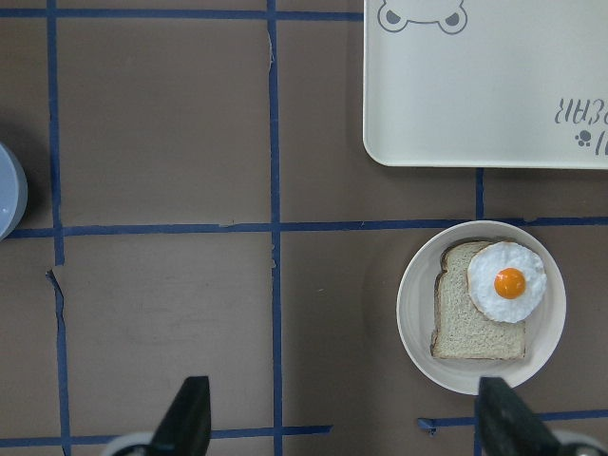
What's the distance between the spot at pixel (x=346, y=352) and the spot at pixel (x=191, y=92)?
A: 347 mm
B: 217 mm
-> A
Let me know the depth of the spot at pixel (x=346, y=352).
A: 263 mm
B: 517 mm
-> B
How far apart, point to point, are the spot at pixel (x=440, y=403) and the spot at pixel (x=274, y=167)?
A: 148 mm
B: 521 mm
C: 225 mm
D: 342 mm
-> D
Tell me the distance from the viewpoint to the spot at pixel (x=274, y=167).
A: 503 mm
B: 106 mm
C: 1096 mm
D: 231 mm
-> A
Estimate the real-world distance between the spot at pixel (x=111, y=330) and the spot at pixel (x=248, y=430).
A: 593 mm
B: 195 mm
C: 340 mm
D: 112 mm
-> B
Where along the depth axis is the spot at pixel (x=191, y=92), counting from the camera?
A: 493 mm
B: 795 mm
C: 2071 mm
D: 1283 mm
-> A
Depth to the spot at pixel (x=440, y=403), please.
A: 900 mm
B: 2622 mm
C: 527 mm
D: 1536 mm
-> C
